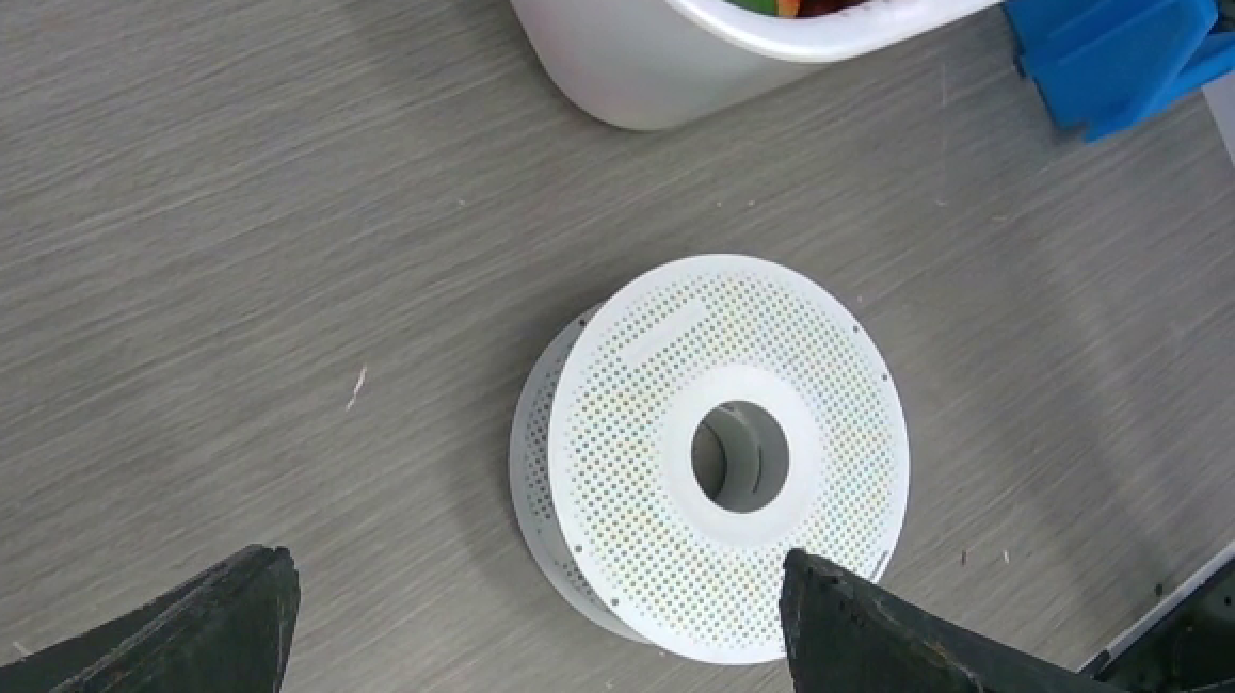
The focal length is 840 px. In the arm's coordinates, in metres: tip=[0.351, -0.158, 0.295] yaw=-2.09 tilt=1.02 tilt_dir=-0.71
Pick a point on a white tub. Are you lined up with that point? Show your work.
White tub: at (640, 43)
Where the gripper would land if lowered vertically: (370, 562)
Offset right in the image ≈ 0.098 m
Offset up in the image ≈ 0.224 m
Image right, in the arm's axes = (cos(yaw), sin(yaw)) = (cos(-2.09), sin(-2.09)) = (-0.496, -0.868)
Image up, in the arm's axes = (-sin(yaw), cos(yaw)) = (0.868, -0.496)
Move = offset right × image right + offset up × image up = 0.098 × (-0.496, -0.868) + 0.224 × (0.868, -0.496) = (0.146, -0.196) m
New position = tip + move = (0.351, -0.158) + (0.146, -0.196) = (0.497, -0.354) m
Length of the move = √(0.146² + (-0.196)²) = 0.244 m
Lined up (within 0.02 m)? 0.244 ≥ 0.02, so no
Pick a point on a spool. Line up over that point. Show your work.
Spool: at (734, 446)
Where the gripper would land if lowered vertically: (370, 562)
Offset right in the image ≈ 0.188 m
Offset up in the image ≈ 0.062 m
Image right, in the arm's axes = (cos(yaw), sin(yaw)) = (cos(-2.09), sin(-2.09)) = (-0.496, -0.868)
Image up, in the arm's axes = (-sin(yaw), cos(yaw)) = (0.868, -0.496)
Move = offset right × image right + offset up × image up = 0.188 × (-0.496, -0.868) + 0.062 × (0.868, -0.496) = (-0.039, -0.194) m
New position = tip + move = (0.351, -0.158) + (-0.039, -0.194) = (0.312, -0.352) m
Length of the move = √((-0.039)² + (-0.194)²) = 0.198 m
Lined up already (within 0.02 m)? 0.198 ≥ 0.02, so no
